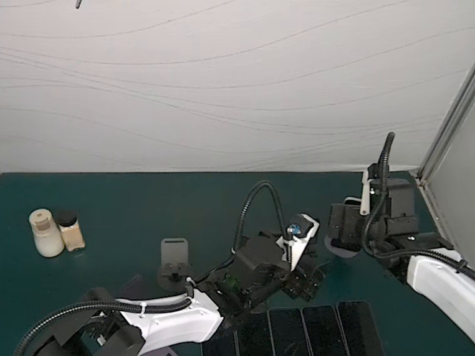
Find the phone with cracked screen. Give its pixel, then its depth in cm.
(323, 325), 95.3 cm
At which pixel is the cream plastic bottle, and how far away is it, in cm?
(49, 242), 105.3 cm
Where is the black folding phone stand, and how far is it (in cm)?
(250, 254), 67.6 cm
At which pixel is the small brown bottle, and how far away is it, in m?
(69, 225), 1.010 m
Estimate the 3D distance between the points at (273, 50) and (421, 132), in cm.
48.5
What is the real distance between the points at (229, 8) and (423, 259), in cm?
60.7
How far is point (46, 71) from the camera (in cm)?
103.1
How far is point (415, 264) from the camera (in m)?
0.621
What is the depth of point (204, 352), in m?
0.912
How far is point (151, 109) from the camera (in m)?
1.113
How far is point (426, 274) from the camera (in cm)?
60.8
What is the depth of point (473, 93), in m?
1.059
